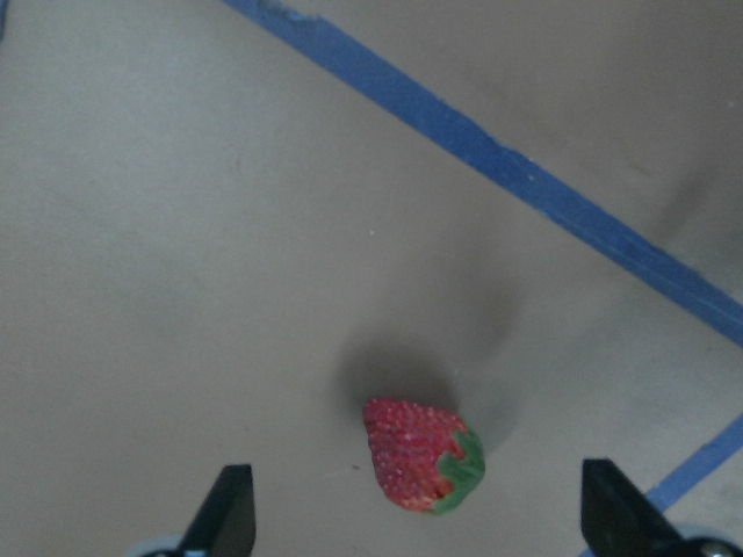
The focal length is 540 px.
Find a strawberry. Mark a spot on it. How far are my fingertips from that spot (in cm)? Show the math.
Where the fingertips would meet: at (414, 474), depth ≈ 16.0 cm
Strawberry: at (426, 453), depth ≈ 15.1 cm
Forward = object depth - fingertip depth = 15.1 - 16.0 = -0.9 cm
Right of the fingertips ≈ 0.3 cm
Down from the fingertips ≈ -0.9 cm
Distance = sqrt(forward^2 + right^2 + down^2) = sqrt((-0.9)^2 + 0.3^2 + (-0.9)^2) = 1.3 cm
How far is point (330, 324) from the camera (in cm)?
16.2
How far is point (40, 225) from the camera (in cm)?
15.4
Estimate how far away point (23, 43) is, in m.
0.14
